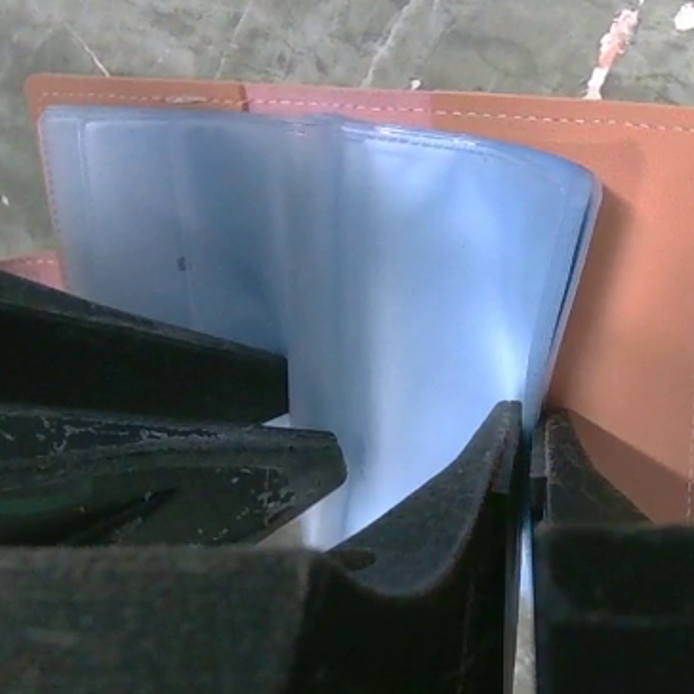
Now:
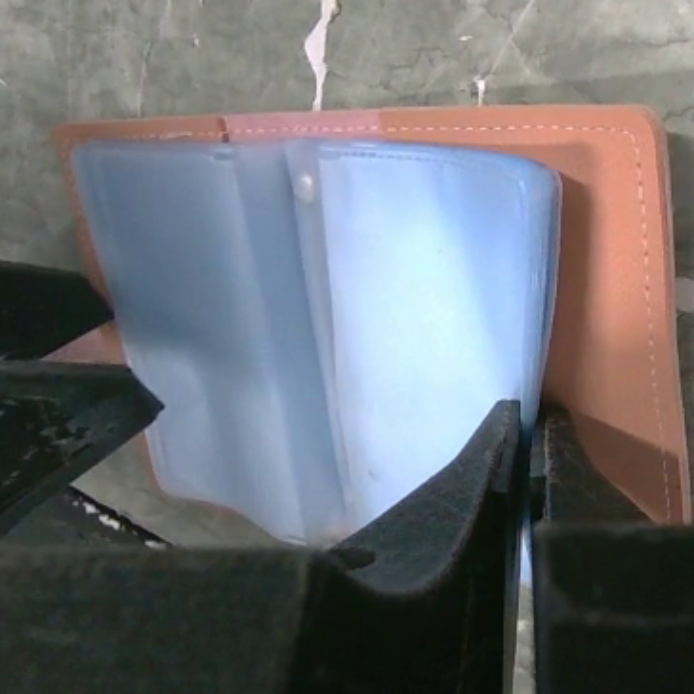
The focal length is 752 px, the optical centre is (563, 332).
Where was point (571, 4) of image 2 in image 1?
out of view
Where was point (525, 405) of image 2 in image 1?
moved
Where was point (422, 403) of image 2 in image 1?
hidden
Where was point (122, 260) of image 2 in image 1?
[233, 319]
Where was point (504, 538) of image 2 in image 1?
on the gripper
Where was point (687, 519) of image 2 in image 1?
out of view
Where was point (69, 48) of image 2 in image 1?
[218, 76]
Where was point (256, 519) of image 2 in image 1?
hidden
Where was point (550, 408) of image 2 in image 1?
moved
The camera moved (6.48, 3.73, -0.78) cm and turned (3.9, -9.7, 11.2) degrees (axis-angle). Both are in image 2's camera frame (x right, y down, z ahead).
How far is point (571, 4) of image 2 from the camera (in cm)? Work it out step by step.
In image 1: out of view, so can't triangulate
Depth ~ 12.6 cm
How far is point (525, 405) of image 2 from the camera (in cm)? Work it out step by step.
In image 1: it moved, so can't triangulate
Depth ~ 14.5 cm
